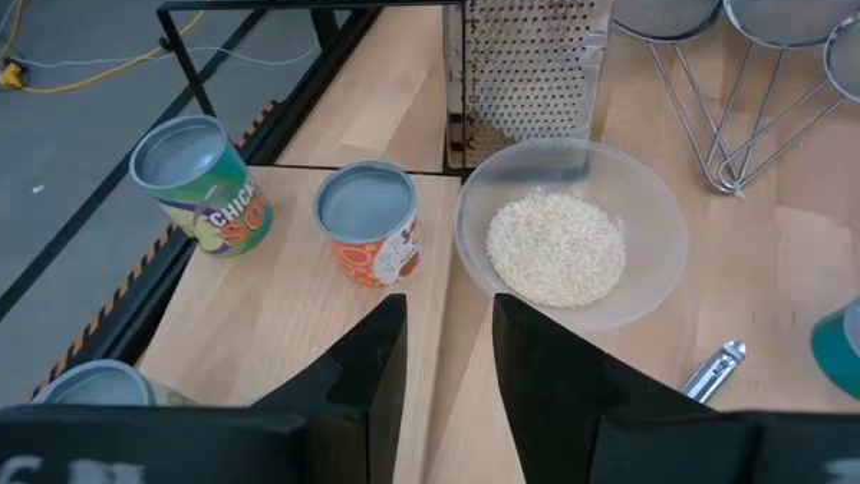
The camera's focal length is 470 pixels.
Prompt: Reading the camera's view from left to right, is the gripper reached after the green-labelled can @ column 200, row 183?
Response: yes

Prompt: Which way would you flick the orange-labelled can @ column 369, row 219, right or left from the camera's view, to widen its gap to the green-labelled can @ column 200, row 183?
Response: right

